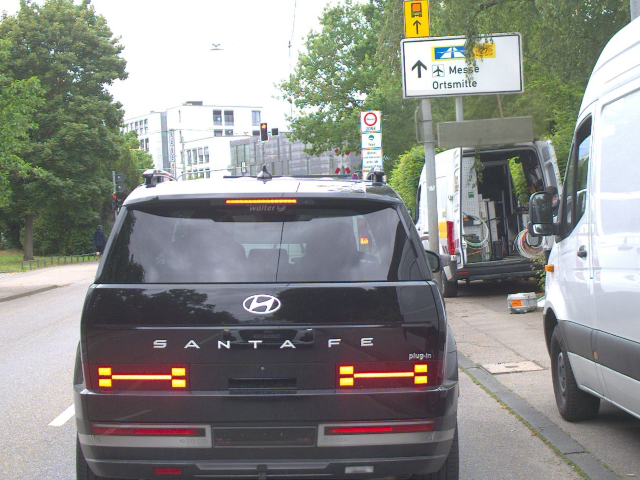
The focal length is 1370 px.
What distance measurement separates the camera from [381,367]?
20.1 ft

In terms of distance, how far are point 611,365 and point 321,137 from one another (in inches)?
2252

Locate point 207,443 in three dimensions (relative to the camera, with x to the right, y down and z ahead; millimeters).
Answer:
(-490, 875, 5939)

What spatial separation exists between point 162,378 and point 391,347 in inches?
40.0

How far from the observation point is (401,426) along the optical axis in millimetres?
6018

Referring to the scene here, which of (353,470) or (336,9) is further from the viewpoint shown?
(336,9)

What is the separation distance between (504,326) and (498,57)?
636 centimetres

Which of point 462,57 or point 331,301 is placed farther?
point 462,57

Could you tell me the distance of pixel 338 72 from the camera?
6448 centimetres

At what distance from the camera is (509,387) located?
12.0 m

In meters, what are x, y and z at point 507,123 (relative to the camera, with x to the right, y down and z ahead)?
(3.10, -1.91, 22.75)

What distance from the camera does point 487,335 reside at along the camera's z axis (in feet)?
55.6

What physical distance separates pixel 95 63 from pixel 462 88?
3865 centimetres

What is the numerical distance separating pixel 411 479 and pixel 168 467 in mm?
1063

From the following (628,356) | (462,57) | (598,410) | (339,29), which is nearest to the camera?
(628,356)

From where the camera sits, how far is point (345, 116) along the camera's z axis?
61355 millimetres

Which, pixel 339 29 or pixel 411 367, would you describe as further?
pixel 339 29

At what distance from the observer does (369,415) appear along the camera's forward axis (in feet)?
19.6

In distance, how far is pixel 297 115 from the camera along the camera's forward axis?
64976 millimetres

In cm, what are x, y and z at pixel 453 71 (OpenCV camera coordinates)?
(222, -279, 2288)

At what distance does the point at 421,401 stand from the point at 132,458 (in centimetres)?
129

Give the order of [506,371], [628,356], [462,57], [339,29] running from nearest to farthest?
1. [628,356]
2. [506,371]
3. [462,57]
4. [339,29]

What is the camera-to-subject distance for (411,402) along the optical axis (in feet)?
20.0
